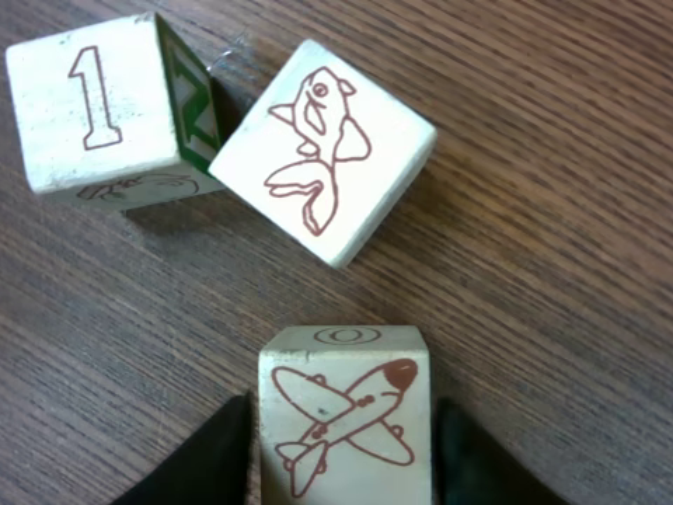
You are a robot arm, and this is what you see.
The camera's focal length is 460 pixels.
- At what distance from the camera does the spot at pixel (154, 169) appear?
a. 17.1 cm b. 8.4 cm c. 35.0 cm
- b
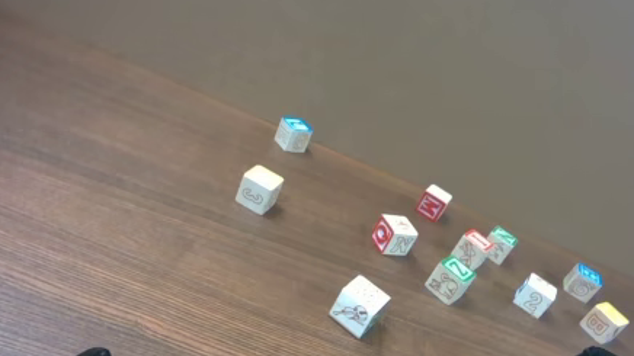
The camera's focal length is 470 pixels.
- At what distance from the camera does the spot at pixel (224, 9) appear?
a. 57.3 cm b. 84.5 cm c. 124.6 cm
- a
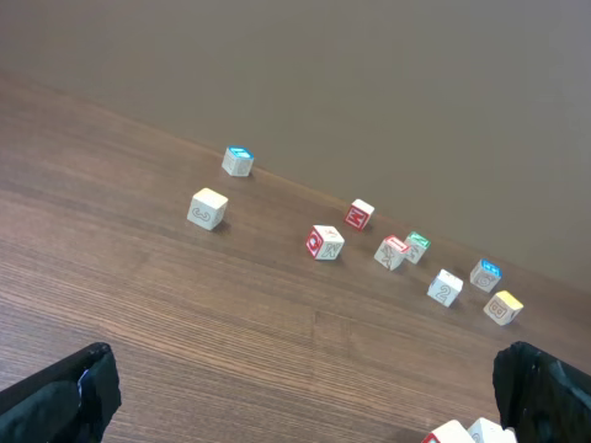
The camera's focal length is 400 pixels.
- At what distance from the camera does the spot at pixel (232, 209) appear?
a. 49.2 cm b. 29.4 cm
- a
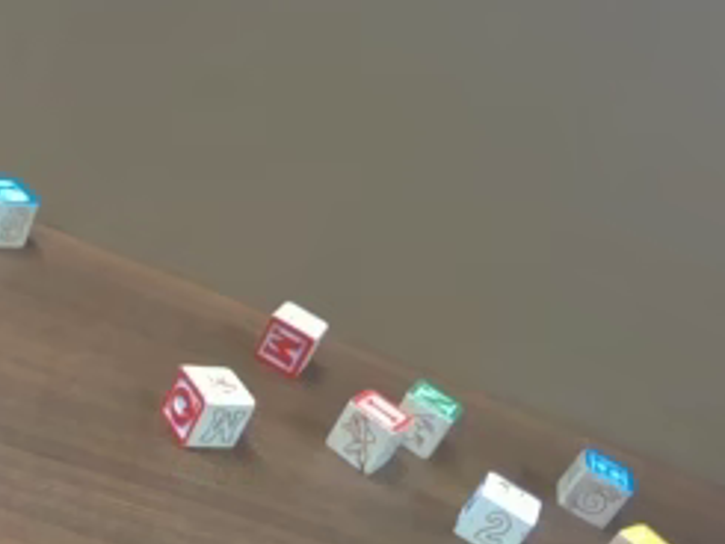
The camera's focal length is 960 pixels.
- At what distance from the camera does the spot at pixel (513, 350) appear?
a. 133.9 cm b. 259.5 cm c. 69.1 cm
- c
